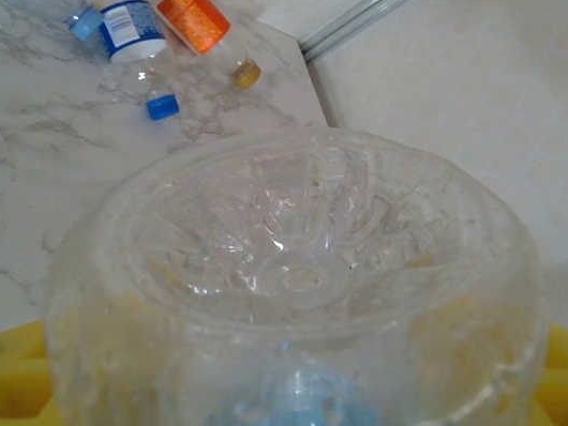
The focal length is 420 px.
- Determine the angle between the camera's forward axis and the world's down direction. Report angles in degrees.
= 55
